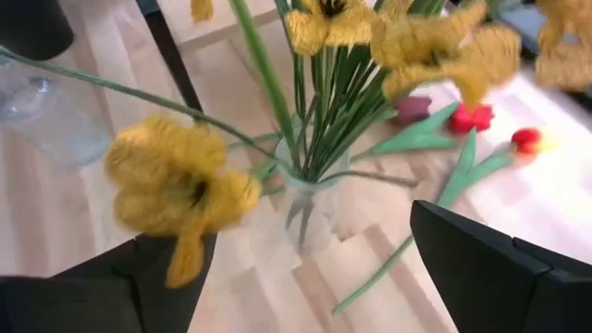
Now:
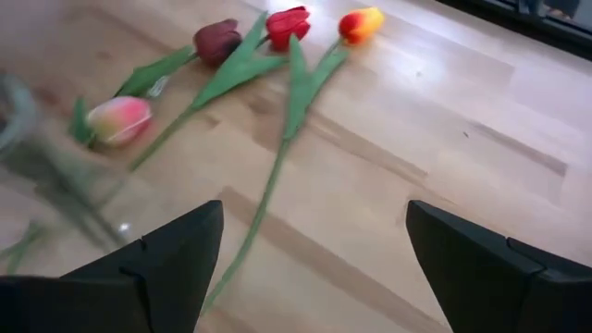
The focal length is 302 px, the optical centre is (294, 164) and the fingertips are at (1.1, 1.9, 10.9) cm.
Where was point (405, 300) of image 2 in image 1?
out of view
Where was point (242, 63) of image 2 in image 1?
[423, 134]
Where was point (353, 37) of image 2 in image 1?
[524, 149]
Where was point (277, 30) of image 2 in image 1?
[462, 119]
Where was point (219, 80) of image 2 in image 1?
[399, 140]
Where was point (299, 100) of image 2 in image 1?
[457, 184]
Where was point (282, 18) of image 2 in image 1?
[470, 111]
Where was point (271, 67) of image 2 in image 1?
[443, 146]
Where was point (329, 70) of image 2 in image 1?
[491, 169]
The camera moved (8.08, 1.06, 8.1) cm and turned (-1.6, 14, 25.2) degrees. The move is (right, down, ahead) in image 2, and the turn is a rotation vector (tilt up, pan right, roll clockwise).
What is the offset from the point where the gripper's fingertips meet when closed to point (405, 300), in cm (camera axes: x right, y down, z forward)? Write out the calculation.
Match in image 1: out of view, so can't triangulate
Depth by eye ≈ 21.1 cm
Right of the camera ≈ 7.9 cm
Down from the camera ≈ 9.6 cm
From the fingertips = (right, down, depth) - fingertips = (7.9, 9.6, 21.1) - (1.1, 1.9, 10.9) = (6.8, 7.7, 10.2) cm
Between the fingers? no
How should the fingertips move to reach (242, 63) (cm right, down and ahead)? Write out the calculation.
Match in image 1: (423, 134)
Lens distortion: small
Without the rotation = (423, 134) rotated by (1.6, -14, -25.2) degrees = (320, 94)
Shift in x = 320 - 242 = 78 px
Pixels from centre = 320 - 294 = 26 px
Depth = (focal length × move right - pixels from centre × move ahead) / shift = (302 × 8.08 - 26 × 8.1) / 78 = (2440.16 - 210.6) / 78 = 2229.56 / 78 = 28.6 cm
Right of the camera = (x - centre x) × depth / focal length = (242 - 294) × 28.6 / 302 = -4.9 cm
Down from the camera = (y - centre y) × depth / focal length = (63 - 164) × 28.6 / 302 = -9.6 cm
From the fingertips = (right, down, depth) - fingertips = (-4.9, -9.6, 28.6) - (1.1, 1.9, 10.9) = (-6.0, -11.5, 17.7) cm
Between the fingers? no
